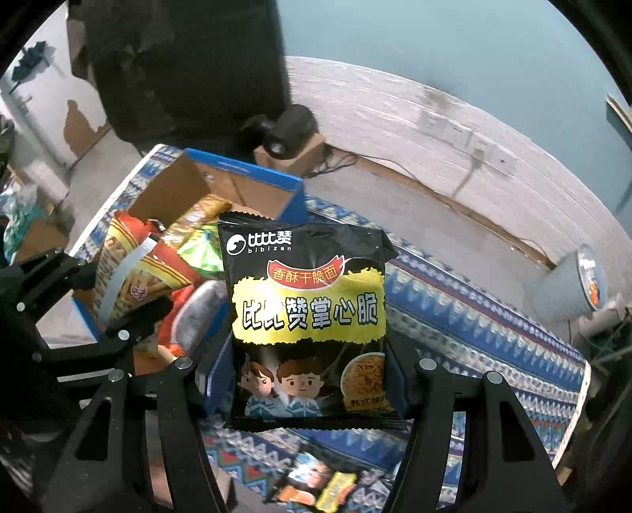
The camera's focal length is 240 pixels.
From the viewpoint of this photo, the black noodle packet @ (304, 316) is nine centimetres away.
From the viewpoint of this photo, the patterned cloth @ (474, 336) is twenty-seven centimetres away.
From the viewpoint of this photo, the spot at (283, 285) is ten centimetres away.
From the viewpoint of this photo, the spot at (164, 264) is thirteen centimetres away.
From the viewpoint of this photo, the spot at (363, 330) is nine centimetres away.
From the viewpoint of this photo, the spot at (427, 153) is seventy-one centimetres away.
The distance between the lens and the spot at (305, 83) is seventy-three centimetres.
